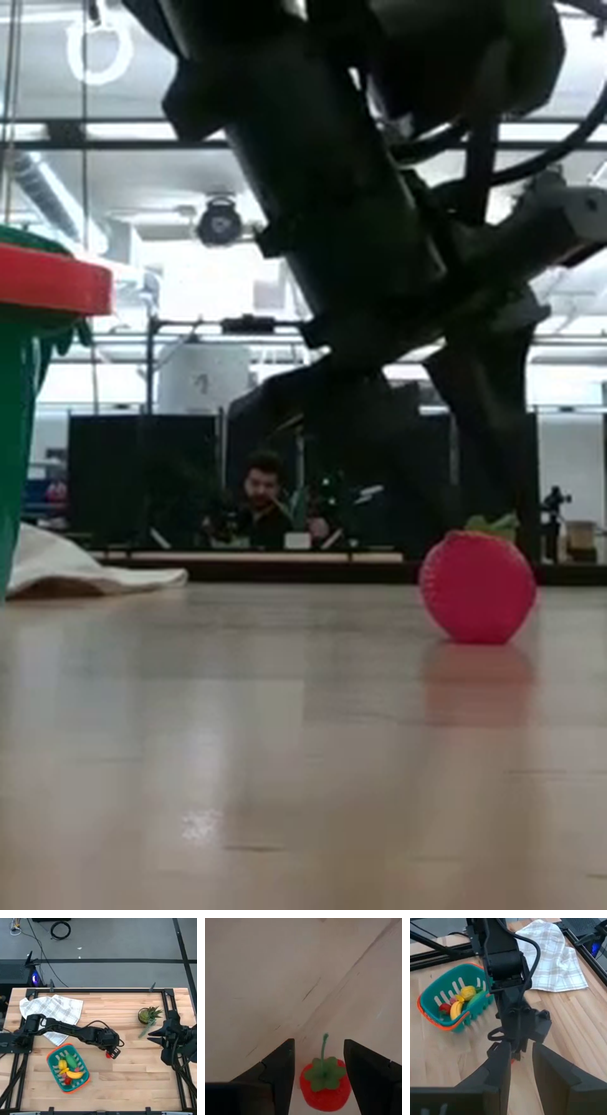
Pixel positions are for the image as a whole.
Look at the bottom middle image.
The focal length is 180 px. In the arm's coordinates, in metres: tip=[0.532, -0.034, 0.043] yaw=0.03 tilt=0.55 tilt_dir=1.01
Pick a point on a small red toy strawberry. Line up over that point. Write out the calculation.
Small red toy strawberry: at (325, 1084)
Going straight down, the gripper lands at: (299, 1045)
Offset right in the picture ≈ 0.008 m
Offset up in the picture ≈ -0.024 m
Picture right, in the arm's axes = (cos(yaw), sin(yaw)) = (cos(0.03), sin(0.03)) = (1.000, 0.030)
Picture up, in the arm's axes = (-sin(yaw), cos(yaw)) = (-0.030, 1.000)
Move = offset right × picture right + offset up × picture up = 0.008 × (1.000, 0.030) + (-0.024) × (-0.030, 1.000) = (0.009, -0.024) m
Goal = tip + move = (0.532, -0.034) + (0.009, -0.024) = (0.541, -0.058) m
Distance to move = √(0.009² + (-0.024)²) = 0.026 m
Lined up to begin with (within 0.02 m)? 0.026 ≥ 0.02, so no
